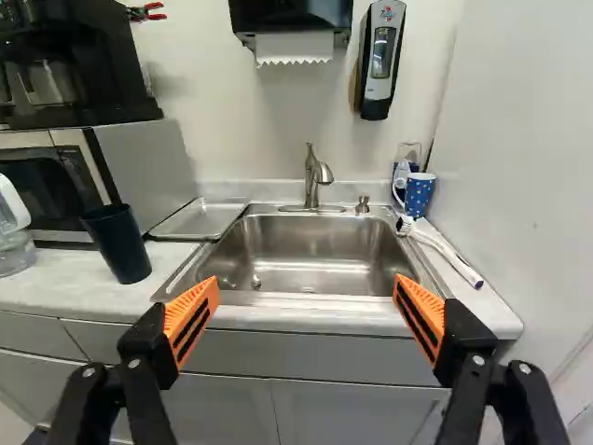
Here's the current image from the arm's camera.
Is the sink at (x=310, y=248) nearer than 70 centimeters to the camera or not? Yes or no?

No

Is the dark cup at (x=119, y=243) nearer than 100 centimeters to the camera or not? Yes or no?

Yes

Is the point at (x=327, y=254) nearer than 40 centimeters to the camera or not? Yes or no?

No

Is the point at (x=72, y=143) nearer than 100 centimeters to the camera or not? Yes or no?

Yes

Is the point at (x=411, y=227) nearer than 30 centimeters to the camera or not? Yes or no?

No

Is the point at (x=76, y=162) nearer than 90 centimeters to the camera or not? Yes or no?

Yes

